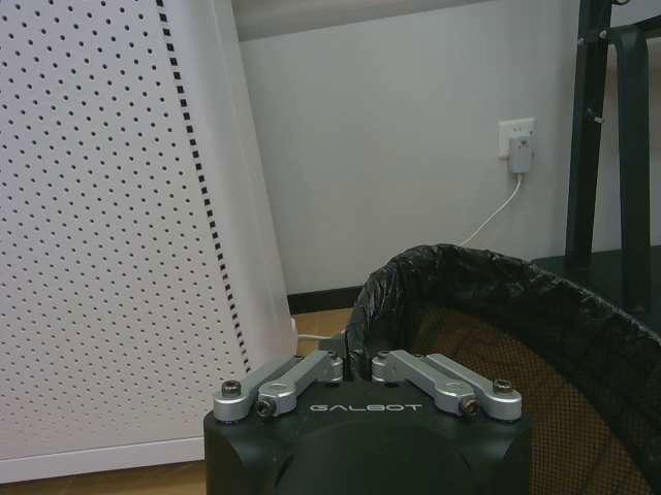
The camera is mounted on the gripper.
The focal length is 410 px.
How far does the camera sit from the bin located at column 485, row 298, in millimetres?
~278 mm
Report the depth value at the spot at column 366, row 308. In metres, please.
~0.216 m
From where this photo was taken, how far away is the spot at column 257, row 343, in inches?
~22.0 in
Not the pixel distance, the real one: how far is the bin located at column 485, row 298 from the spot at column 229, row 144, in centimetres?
~37.1 cm
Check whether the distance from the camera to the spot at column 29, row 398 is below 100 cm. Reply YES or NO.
YES
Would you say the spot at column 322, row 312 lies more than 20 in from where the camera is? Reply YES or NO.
YES
